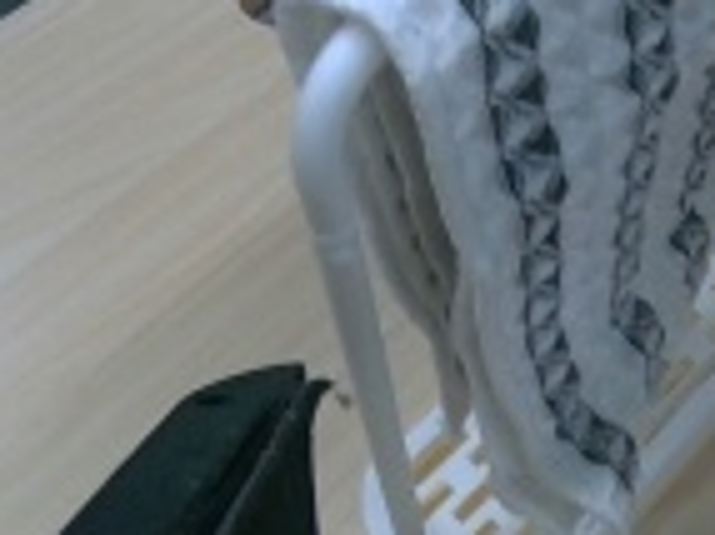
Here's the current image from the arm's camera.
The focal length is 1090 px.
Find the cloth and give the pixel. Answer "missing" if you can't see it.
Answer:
column 602, row 132
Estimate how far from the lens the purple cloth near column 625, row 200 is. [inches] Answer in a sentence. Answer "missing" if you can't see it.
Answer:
missing
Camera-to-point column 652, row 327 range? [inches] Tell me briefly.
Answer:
Maybe 9.9 inches.
